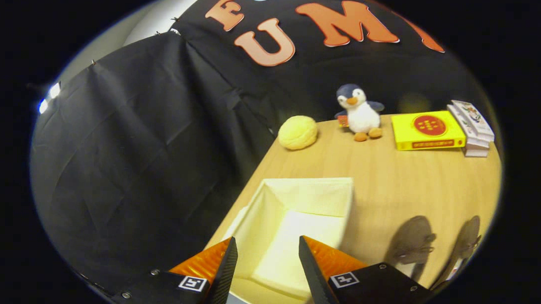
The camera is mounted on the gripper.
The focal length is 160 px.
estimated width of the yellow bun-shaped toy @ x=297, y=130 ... 15.2cm
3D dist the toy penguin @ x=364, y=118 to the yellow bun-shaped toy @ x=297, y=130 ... 25.5cm
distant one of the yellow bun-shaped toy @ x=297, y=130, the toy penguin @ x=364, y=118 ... the yellow bun-shaped toy
